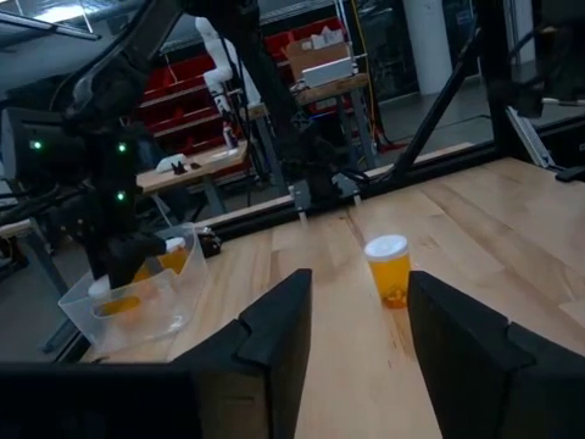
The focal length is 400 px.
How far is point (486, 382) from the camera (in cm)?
6.4
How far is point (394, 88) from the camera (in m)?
5.20
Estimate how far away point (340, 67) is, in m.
2.46
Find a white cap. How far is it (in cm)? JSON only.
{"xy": [386, 248], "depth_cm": 40.0}
